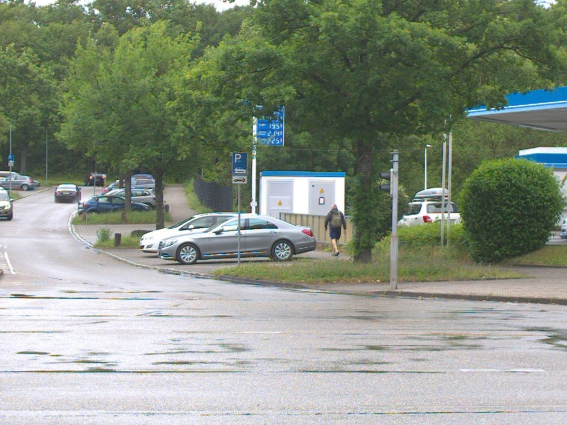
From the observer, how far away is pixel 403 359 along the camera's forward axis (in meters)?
18.6

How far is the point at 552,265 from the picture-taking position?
43658 mm

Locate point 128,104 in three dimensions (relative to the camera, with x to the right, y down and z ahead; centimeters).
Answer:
(-609, -424, 6400)

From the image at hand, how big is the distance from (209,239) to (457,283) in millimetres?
15081

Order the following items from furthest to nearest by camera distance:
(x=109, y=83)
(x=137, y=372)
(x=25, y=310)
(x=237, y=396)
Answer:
(x=109, y=83), (x=25, y=310), (x=137, y=372), (x=237, y=396)

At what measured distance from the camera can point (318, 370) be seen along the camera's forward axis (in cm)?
1736

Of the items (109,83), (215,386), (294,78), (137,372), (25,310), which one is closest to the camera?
(215,386)

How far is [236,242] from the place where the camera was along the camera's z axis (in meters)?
51.8

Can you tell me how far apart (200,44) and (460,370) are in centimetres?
4921

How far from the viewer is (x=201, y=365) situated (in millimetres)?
17891

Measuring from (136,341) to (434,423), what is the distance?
29.4 ft

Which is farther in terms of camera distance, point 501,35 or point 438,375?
point 501,35

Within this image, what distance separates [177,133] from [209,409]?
50642 mm

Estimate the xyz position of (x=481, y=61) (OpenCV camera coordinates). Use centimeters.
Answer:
(492, -373, 4053)

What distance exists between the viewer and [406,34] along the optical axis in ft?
121

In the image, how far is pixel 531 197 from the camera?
4456cm

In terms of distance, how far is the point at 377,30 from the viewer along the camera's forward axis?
123 ft

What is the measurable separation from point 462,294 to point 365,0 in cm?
896

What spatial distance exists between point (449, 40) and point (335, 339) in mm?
17204

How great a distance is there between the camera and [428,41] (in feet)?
123

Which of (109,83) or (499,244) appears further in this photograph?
(109,83)

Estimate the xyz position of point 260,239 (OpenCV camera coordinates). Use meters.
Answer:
(-0.72, 0.86, 51.86)

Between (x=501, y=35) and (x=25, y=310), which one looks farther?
(x=501, y=35)
